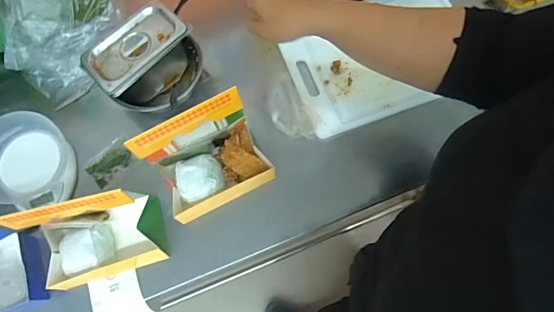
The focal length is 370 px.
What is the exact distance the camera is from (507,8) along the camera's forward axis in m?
1.696

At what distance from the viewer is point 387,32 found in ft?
1.514

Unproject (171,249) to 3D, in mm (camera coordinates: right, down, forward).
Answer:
(-176, 156, 626)

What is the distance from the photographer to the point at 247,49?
1002mm

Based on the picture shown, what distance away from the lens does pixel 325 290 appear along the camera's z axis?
1422 mm

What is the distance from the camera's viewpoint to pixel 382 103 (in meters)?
0.681

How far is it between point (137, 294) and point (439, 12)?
60.6cm

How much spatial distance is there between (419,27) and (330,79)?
0.835ft

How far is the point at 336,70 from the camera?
2.287 feet

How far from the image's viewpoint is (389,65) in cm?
49.1

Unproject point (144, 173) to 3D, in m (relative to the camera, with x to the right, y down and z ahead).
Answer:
(-0.234, 0.031, 0.665)

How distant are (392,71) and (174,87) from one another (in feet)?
1.315

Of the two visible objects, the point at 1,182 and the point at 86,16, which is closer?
the point at 1,182

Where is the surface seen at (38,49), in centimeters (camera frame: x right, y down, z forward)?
(-44.0, -19.7, 69.1)

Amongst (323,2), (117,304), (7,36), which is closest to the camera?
(323,2)

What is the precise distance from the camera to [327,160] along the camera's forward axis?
2.222 ft

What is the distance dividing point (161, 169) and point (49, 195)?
0.189 m

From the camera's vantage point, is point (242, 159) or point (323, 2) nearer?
point (323, 2)

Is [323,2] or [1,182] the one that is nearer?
[323,2]

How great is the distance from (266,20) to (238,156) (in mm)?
226

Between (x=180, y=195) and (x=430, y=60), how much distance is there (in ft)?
1.392

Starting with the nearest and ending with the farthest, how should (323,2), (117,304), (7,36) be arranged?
(323,2) → (117,304) → (7,36)

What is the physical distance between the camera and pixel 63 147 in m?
0.659
